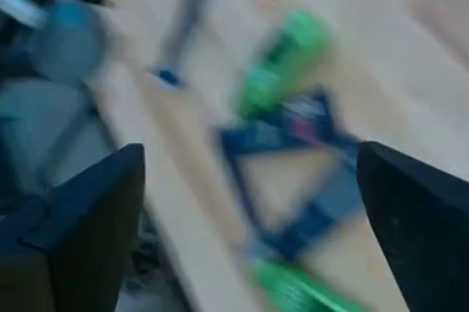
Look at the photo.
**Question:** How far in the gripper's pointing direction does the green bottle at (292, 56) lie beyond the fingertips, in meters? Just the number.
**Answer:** 0.209

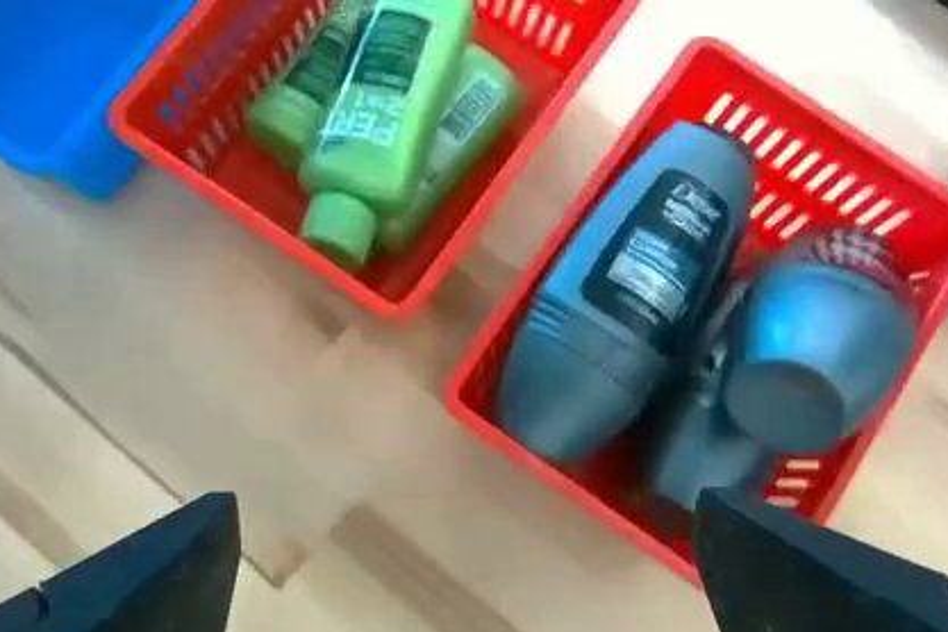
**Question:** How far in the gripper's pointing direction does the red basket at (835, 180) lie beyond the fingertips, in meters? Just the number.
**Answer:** 0.169

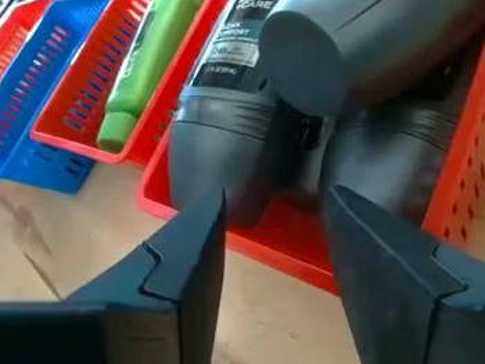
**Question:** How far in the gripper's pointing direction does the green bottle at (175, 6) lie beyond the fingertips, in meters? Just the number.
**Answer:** 0.168

